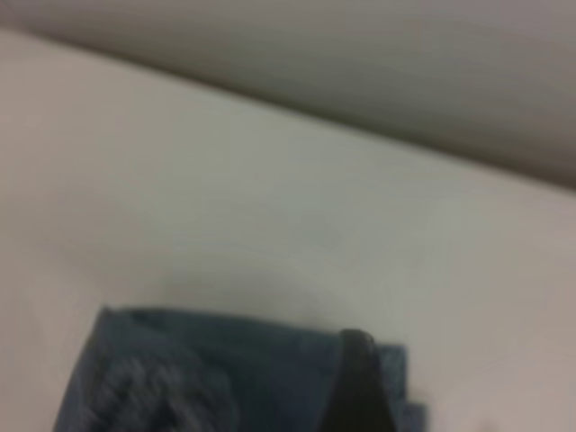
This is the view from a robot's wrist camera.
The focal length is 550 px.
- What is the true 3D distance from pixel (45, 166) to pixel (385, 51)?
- 38.2 centimetres.
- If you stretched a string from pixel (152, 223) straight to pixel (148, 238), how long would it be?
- 1.5 centimetres.
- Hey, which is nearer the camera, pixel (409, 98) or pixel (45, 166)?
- Pixel (409, 98).
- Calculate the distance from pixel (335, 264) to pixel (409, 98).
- 18.7 centimetres.
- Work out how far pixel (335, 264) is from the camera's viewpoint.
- 45.4 centimetres.
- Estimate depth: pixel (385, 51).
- 49.1 centimetres.
